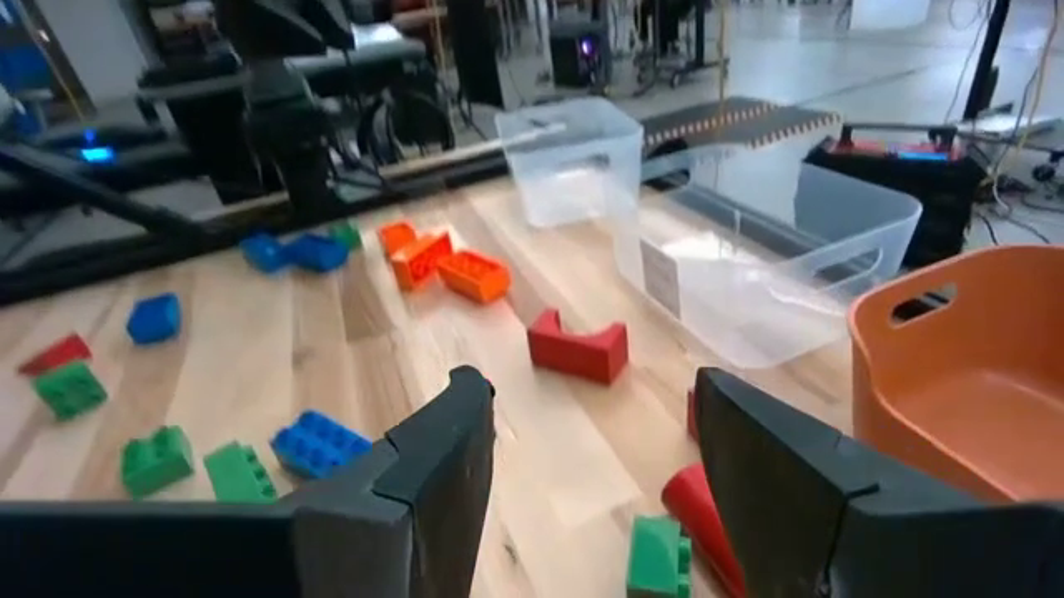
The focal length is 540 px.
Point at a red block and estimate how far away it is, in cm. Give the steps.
Location: (589, 356)
Endpoints: (527, 334), (627, 357)
Apparent span = √((627 − 527)² + (357 − 334)²) = 103 px
Real span ≈ 6.9 cm
Distance = focal length × real span / apparent span = 540 × 6.9 / 103 = 36.2 cm
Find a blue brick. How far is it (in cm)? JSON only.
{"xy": [316, 251], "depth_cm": 54.6}
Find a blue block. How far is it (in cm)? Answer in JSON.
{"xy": [153, 324], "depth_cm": 46.4}
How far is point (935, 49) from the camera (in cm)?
427.1
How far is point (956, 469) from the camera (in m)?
0.210
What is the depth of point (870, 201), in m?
0.371
